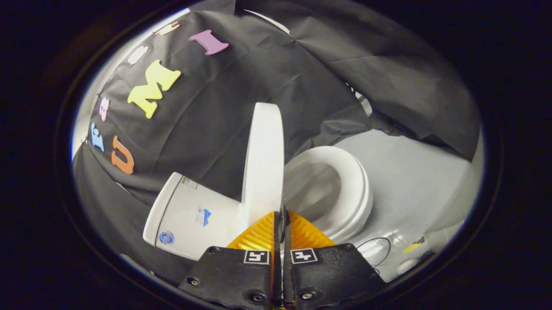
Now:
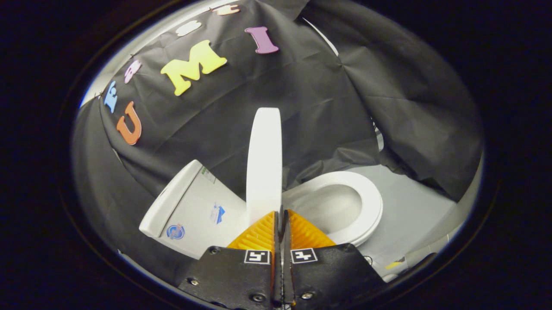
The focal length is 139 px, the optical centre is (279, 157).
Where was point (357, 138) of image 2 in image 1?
[340, 107]
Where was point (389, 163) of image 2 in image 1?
[382, 126]
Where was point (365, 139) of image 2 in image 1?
[348, 106]
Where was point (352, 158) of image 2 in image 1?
[341, 129]
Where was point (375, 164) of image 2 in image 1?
[367, 130]
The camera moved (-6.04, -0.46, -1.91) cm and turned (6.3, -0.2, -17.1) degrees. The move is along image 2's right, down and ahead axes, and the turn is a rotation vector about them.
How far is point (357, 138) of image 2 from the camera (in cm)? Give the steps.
Match in image 1: (340, 107)
Lens distortion: too large to triangulate
Depth by eye ≈ 78.3 cm
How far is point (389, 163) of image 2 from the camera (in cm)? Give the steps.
Match in image 1: (382, 126)
Lens distortion: too large to triangulate
Depth by eye ≈ 66.3 cm
